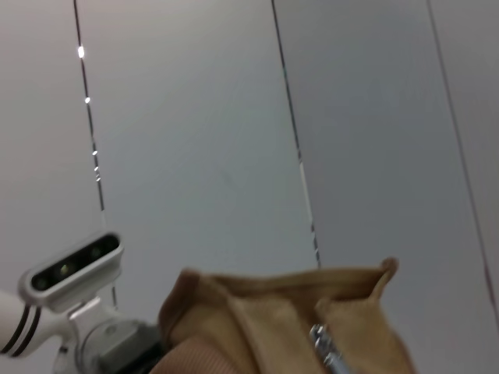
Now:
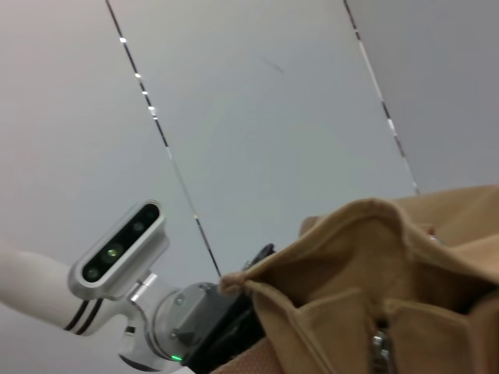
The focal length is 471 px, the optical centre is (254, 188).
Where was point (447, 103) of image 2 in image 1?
[370, 240]
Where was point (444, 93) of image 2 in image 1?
[369, 232]
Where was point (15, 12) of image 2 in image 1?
out of view
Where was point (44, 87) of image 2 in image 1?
out of view
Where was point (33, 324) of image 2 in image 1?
out of view
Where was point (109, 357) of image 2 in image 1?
out of view
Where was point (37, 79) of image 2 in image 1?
out of view
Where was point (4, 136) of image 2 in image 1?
out of view
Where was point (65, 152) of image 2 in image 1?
out of view
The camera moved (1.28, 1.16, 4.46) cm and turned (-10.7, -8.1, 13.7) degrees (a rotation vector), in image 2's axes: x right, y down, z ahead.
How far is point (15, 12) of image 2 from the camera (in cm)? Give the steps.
Match in image 1: out of view, so can't triangulate
Depth: about 74.0 cm
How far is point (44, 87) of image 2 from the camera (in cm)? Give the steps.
Match in image 1: out of view, so can't triangulate
Depth: about 75.0 cm
